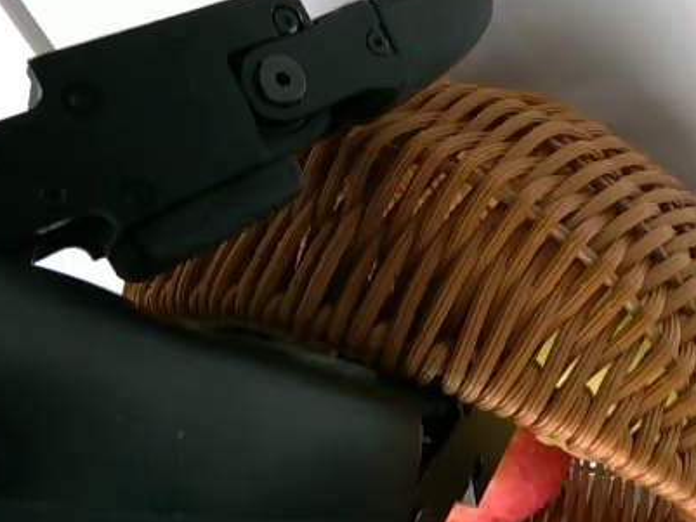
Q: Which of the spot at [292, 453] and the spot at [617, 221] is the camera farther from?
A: The spot at [617, 221].
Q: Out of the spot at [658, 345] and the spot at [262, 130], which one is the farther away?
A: The spot at [658, 345].
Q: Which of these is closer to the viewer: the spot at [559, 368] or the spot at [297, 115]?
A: The spot at [297, 115].
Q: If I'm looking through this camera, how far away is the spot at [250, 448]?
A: 7.1 cm.
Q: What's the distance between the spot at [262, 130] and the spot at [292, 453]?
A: 3.9 cm.
